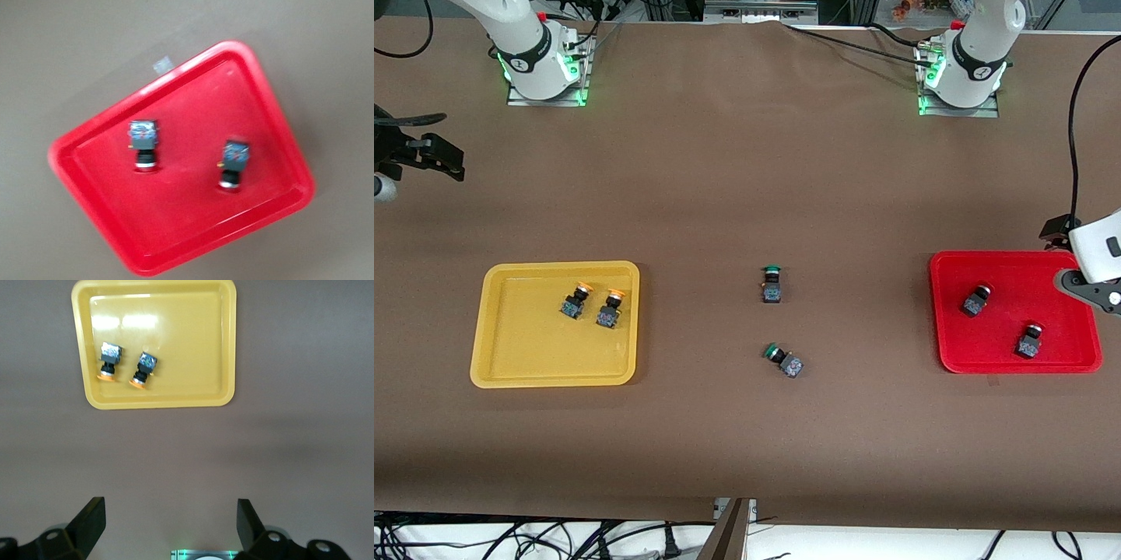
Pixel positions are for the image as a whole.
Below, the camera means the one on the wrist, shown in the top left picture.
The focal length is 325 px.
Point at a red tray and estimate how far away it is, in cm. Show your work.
Location: (191, 210)
Opposite edges: (84, 210), (283, 115)
Size in the image = sqrt((283 - 84)^2 + (210 - 115)^2) = 221 px
Real size ≈ 33.1 cm
Distance = focal length * real size / size in the image = 325 * 33.1 / 221 = 48.7 cm
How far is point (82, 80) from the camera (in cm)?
46.1
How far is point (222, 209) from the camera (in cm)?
52.5
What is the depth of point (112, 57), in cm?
44.8
